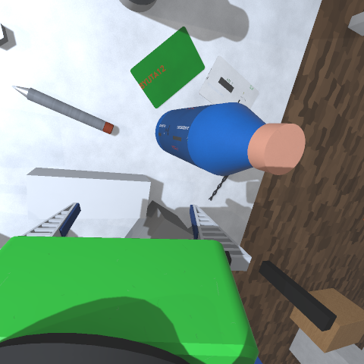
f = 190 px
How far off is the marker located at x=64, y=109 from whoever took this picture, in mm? Around 192 millimetres.
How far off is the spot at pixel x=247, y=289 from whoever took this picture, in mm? Around 1842 millimetres.
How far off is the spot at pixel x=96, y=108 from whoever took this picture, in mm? Around 216 millimetres.
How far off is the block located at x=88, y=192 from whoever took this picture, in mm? Around 207 millimetres.
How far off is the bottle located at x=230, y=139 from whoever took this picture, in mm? Around 135 millimetres.
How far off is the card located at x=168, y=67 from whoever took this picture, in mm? Around 236 millimetres.
